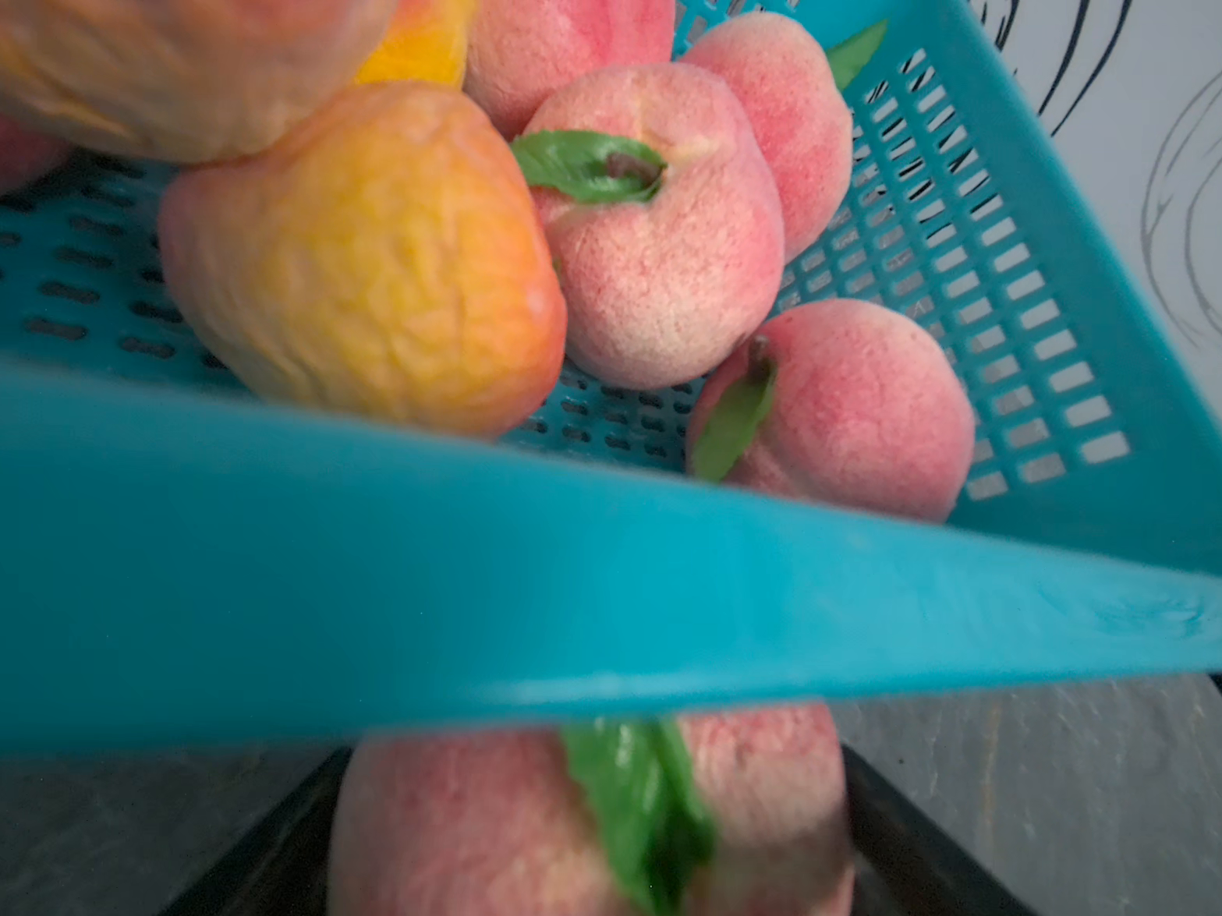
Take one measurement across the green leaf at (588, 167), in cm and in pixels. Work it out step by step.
True size ~ 1.7 cm
Opposite edges: (588, 131), (588, 203)
Size in pixels = 203 - 131 = 72 px
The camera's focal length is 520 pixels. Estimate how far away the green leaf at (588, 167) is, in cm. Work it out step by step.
Distance = focal length * true size / size in pixels = 520 * 1.7 / 72 = 12.3 cm
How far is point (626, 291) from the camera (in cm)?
12.4
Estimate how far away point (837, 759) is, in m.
0.076
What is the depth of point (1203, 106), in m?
0.313
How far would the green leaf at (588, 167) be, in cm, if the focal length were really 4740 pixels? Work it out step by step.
Distance = focal length * true size / size in pixels = 4740 * 1.7 / 72 = 111.9 cm
